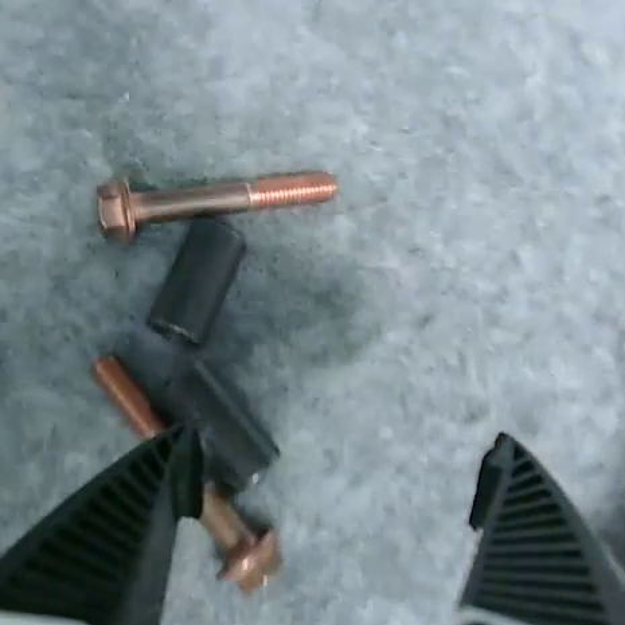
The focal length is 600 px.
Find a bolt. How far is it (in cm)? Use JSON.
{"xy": [211, 199], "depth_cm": 18.1}
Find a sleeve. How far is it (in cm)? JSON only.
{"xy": [196, 280], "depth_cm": 17.1}
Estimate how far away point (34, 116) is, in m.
0.19
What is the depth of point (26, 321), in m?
0.17
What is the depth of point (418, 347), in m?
0.19
